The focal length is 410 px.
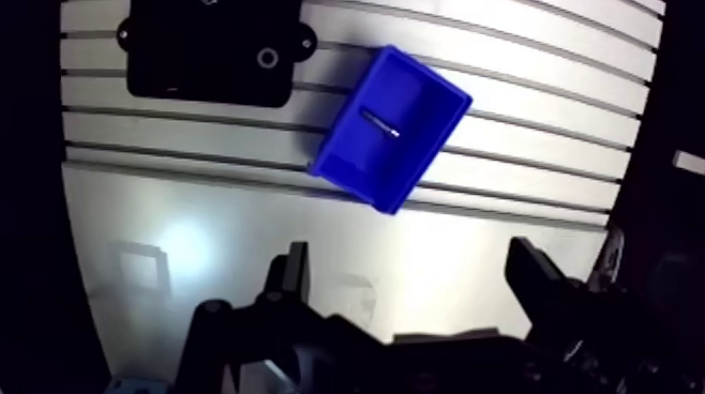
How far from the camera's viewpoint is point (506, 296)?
22.47 inches

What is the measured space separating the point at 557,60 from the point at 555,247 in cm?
26.4

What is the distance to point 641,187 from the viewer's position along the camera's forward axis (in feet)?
4.936

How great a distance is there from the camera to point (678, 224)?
1.596m

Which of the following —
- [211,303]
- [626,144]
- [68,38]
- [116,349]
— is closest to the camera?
[211,303]

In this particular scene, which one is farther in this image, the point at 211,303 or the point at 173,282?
the point at 173,282

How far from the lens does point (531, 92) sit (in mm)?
457

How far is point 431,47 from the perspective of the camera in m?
0.436

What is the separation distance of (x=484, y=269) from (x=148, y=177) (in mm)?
469

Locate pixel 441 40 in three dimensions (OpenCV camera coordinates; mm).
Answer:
(102, -177, 432)

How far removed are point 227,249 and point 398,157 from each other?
9.90 inches

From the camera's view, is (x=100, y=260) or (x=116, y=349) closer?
(x=100, y=260)

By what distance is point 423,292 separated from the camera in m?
0.562

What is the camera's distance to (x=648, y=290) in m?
1.749

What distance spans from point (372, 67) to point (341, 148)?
0.418 ft

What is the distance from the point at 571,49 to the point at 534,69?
0.060 metres

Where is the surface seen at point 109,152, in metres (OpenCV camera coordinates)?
(-0.322, -0.060, 0.477)

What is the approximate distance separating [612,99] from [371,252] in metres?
0.389

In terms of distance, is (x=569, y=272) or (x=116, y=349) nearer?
(x=569, y=272)

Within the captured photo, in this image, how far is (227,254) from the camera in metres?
0.529

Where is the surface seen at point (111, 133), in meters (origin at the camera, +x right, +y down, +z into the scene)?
(-0.312, -0.084, 0.465)

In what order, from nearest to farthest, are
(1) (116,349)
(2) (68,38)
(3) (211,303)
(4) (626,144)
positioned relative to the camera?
1. (3) (211,303)
2. (2) (68,38)
3. (4) (626,144)
4. (1) (116,349)

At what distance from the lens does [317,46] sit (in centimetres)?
43.8
